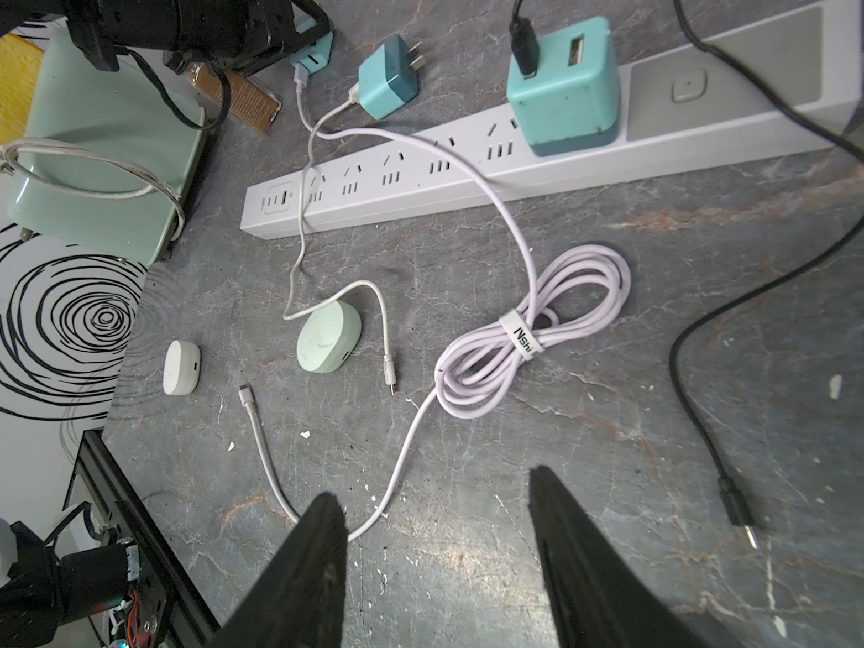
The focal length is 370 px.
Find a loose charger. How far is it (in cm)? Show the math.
Position in the image: (386, 76)
Endpoints: (361, 106), (412, 57)
Span in pixels = √((412 - 361)² + (106 - 57)²) = 71 px
Real span ≈ 6.3 cm
Distance from the camera = focal length · real span / span in pixels = 370 · 6.3 / 71 = 32.8 cm
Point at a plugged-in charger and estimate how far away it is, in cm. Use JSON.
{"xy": [563, 97], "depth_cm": 17.4}
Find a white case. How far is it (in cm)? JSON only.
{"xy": [180, 366], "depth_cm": 45.7}
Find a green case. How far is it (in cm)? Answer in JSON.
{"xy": [328, 340], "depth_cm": 29.9}
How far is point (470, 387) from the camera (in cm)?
23.1
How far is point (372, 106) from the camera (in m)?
0.340
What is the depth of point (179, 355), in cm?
46.0
